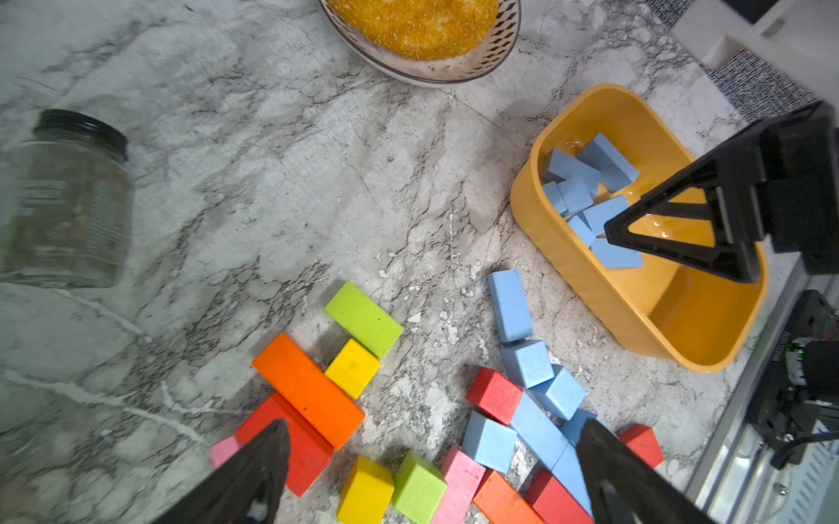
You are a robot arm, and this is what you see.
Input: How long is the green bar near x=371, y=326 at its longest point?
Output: Somewhere around 58mm.
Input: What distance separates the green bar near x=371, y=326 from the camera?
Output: The camera is 230mm from the green bar near x=371, y=326.
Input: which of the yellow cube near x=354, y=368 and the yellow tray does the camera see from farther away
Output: The farther one is the yellow tray.
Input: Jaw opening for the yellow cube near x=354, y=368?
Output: roughly 29mm
